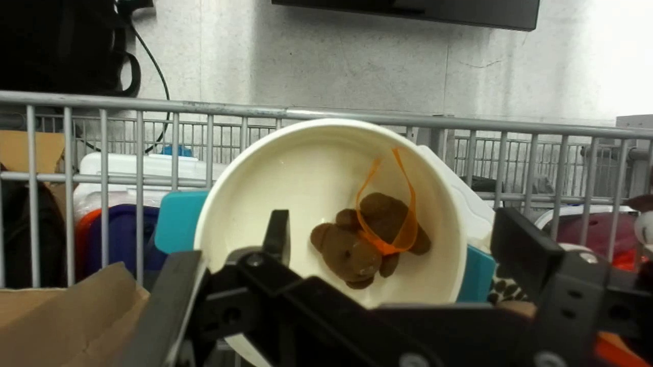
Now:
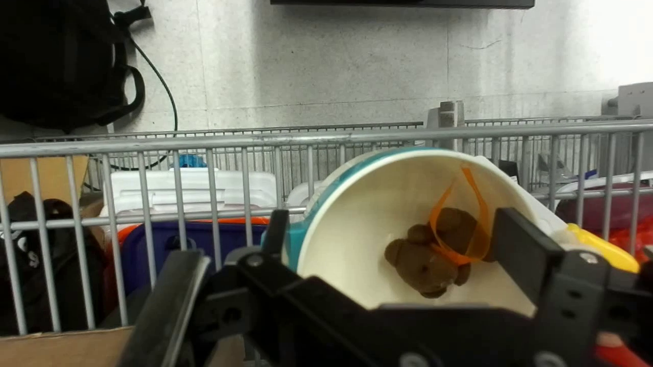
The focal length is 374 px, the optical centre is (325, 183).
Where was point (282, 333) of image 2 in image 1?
on the gripper
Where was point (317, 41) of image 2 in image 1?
[316, 45]
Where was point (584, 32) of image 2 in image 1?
[586, 60]
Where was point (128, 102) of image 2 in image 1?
[123, 88]
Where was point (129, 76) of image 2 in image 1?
[127, 63]
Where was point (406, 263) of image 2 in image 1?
[329, 248]
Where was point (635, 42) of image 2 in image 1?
[637, 75]
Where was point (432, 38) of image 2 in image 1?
[432, 53]
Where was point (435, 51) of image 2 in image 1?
[434, 65]
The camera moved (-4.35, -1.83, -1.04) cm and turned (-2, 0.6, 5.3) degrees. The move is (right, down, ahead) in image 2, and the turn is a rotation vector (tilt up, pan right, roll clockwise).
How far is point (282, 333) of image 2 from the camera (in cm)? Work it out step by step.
In image 1: it moves with the camera, so can't triangulate
Depth by eye ≈ 9.6 cm
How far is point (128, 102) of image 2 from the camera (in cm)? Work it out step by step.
In image 1: (123, 88)
Lens distortion: small
Corrected for the turn = (123, 88) rotated by (2, -0.6, -5.3) degrees = (107, 93)
Disparity in x = 107 − 128 = -21 px
Pixels from centre = 107 − 325 = -218 px
Depth = (focal length × move right − pixels from centre × move ahead) / disparity = (374 × (-4.35) − (-218) × (-1.04)) / (-21) = (-1626.9 − 226.72) / (-21) = -1853.62 / (-21) = 88.3 cm
